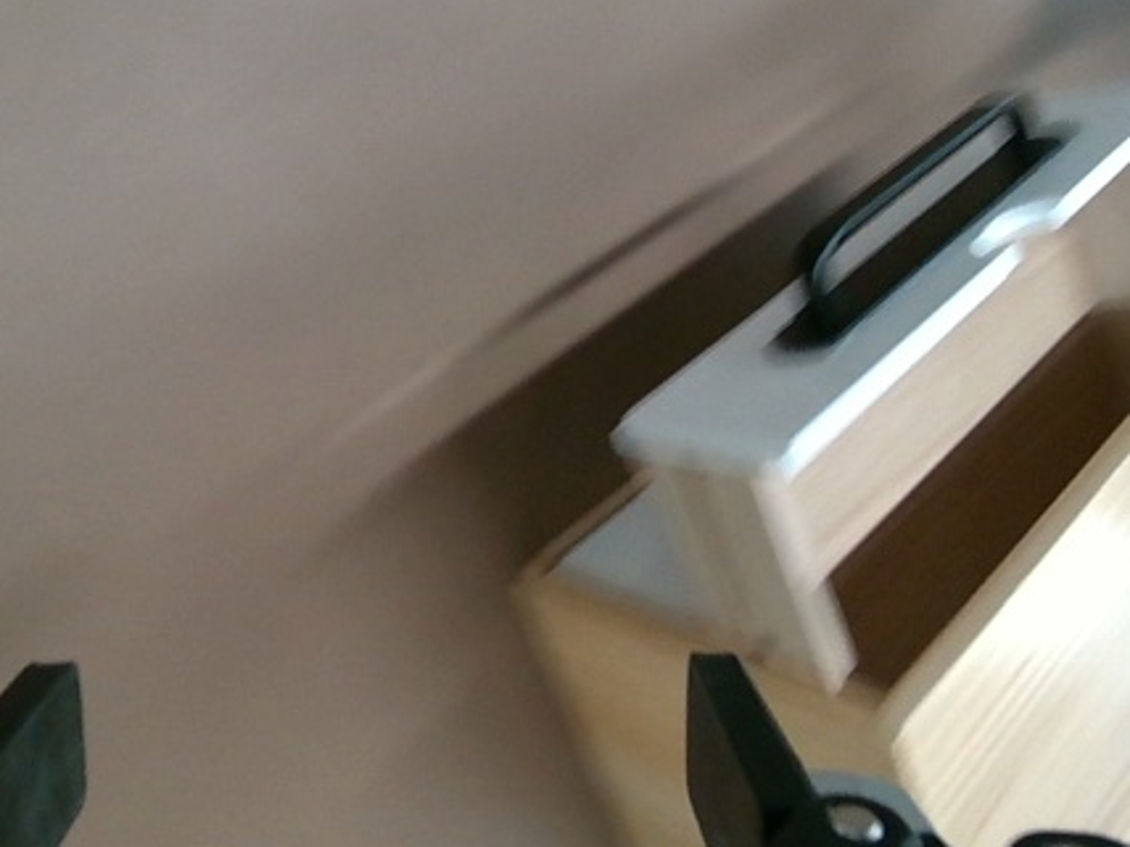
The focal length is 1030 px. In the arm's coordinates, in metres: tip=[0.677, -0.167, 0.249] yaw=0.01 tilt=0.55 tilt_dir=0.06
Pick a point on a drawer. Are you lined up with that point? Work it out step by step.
Drawer: pixel (925, 283)
Where the gripper would land: (70, 428)
Gap right in the picture: about 0.297 m
Gap up in the picture: about 0.046 m
Picture right, in the arm's axes = (cos(yaw), sin(yaw)) = (cos(0.01), sin(0.01)) = (1.000, 0.010)
Picture up, in the arm's axes = (-sin(yaw), cos(yaw)) = (-0.010, 1.000)
Move = gap right * picture right + gap up * picture up = 0.297 * (1.000, 0.010) + 0.046 * (-0.010, 1.000) = (0.297, 0.049) m
New position = tip + move = (0.677, -0.167) + (0.297, 0.049) = (0.974, -0.118) m
Length of the move = sqrt(0.297^2 + 0.049^2) = 0.301 m
Lined up (within 0.02 m)? 0.301 >= 0.02, so no
